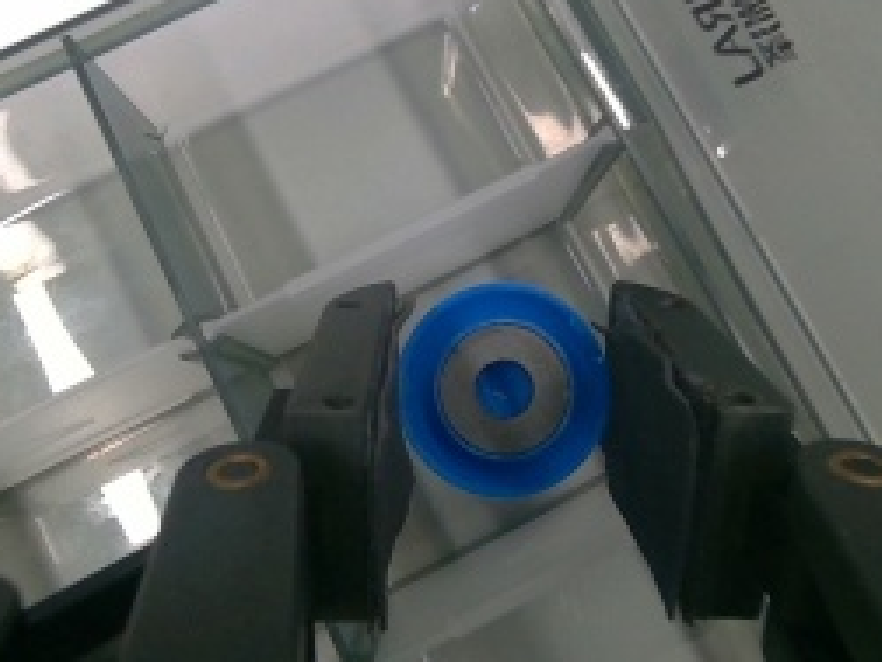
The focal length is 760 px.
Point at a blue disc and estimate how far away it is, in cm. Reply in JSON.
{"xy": [491, 306], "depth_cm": 8.9}
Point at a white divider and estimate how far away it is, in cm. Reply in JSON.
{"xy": [516, 204], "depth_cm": 11.5}
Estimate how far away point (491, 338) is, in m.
0.089
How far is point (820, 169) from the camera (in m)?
0.138
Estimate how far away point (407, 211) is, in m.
0.146
